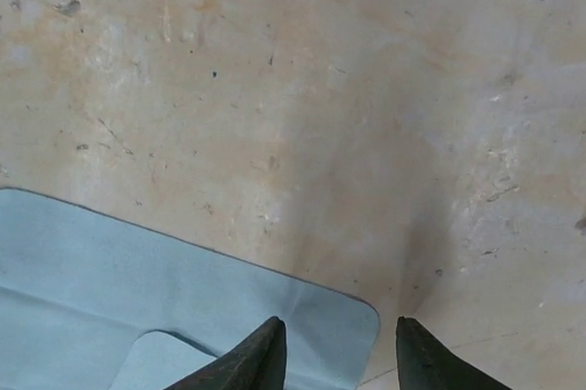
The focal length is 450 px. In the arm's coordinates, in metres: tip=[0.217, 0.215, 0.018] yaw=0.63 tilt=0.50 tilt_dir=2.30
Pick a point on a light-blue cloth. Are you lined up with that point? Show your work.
Light-blue cloth: at (107, 308)
Spot straight below the gripper: (344, 314)
Offset right in the image ≈ -0.084 m
Offset up in the image ≈ 0.000 m
Image right, in the arm's axes = (cos(yaw), sin(yaw)) = (cos(0.63), sin(0.63)) = (0.808, 0.589)
Image up, in the arm's axes = (-sin(yaw), cos(yaw)) = (-0.589, 0.808)
Move = offset right * image right + offset up * image up = -0.084 * (0.808, 0.589) + 0.000 * (-0.589, 0.808) = (-0.068, -0.049) m
Target = tip + move = (0.217, 0.215) + (-0.068, -0.049) = (0.149, 0.166) m
Distance to move = sqrt((-0.068)^2 + (-0.049)^2) = 0.084 m
Lined up (within 0.02 m)? 0.084 >= 0.02, so no
